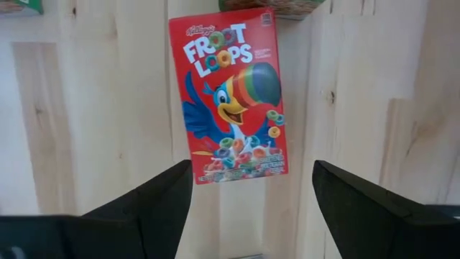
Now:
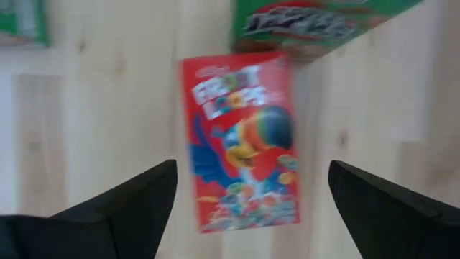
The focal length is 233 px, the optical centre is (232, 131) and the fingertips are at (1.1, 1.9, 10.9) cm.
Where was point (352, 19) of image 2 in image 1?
out of view
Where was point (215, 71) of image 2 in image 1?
[204, 30]
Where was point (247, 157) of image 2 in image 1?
[237, 113]
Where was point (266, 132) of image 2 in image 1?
[253, 89]
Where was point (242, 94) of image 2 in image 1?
[230, 52]
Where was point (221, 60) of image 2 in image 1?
[209, 19]
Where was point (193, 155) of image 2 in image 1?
[187, 112]
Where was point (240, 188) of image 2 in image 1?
[231, 142]
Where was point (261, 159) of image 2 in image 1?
[249, 115]
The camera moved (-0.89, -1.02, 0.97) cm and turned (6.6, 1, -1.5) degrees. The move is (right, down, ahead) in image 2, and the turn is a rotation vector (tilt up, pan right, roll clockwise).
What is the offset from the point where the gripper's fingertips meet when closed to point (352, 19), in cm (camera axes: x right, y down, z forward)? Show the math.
Match in image 1: out of view, so can't triangulate
Depth by eye ≈ 10.3 cm
Right of the camera = (x - centre x) × depth / focal length = (352 - 232) × 10.3 / 233 = 5.3 cm
Down from the camera = (y - centre y) × depth / focal length = (19 - 131) × 10.3 / 233 = -5.0 cm
From the fingertips = (right, down, depth) - fingertips = (5.3, -5.0, 10.3) - (1.1, 1.9, 10.9) = (4.2, -6.9, -0.6) cm
Between the fingers? no
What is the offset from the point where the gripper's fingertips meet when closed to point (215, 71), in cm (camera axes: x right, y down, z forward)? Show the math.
Match in image 1: (204, 30)
Lens distortion: small
Without the rotation = (204, 30) rotated by (-6.6, -1, 1.5) degrees = (203, 60)
Parallax in x = 203 - 215 = -12 px
Pixels from centre = 203 - 232 = -29 px
Depth = (focal length × move right - pixels from centre × move ahead) / parallax = (233 × (-0.89) - (-29) × 0.97) / (-12) = (-207.37 - (-28.13)) / (-12) = -179.24 / (-12) = 14.9 cm
Right of the camera = (x - centre x) × depth / focal length = (215 - 232) × 14.9 / 233 = -1.1 cm
Down from the camera = (y - centre y) × depth / focal length = (71 - 131) × 14.9 / 233 = -3.8 cm
From the fingertips = (right, down, depth) - fingertips = (-1.1, -3.8, 14.9) - (1.1, 1.9, 10.9) = (-2.2, -5.7, 4.0) cm
Between the fingers? no
